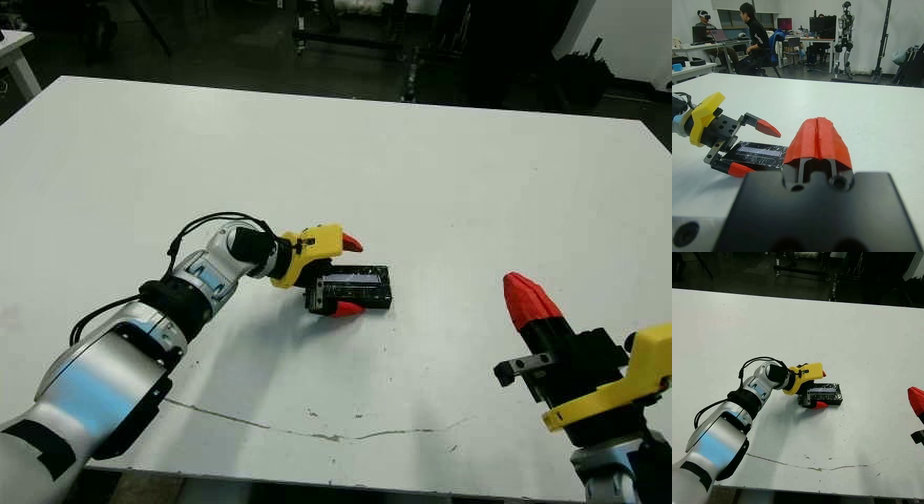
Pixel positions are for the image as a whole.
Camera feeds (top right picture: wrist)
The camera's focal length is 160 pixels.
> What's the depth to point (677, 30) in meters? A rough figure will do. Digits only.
3.0
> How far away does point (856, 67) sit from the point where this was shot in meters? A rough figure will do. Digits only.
3.2
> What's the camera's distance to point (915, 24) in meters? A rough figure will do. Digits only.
2.5
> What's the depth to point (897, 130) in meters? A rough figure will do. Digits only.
0.4
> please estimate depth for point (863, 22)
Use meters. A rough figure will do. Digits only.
2.8
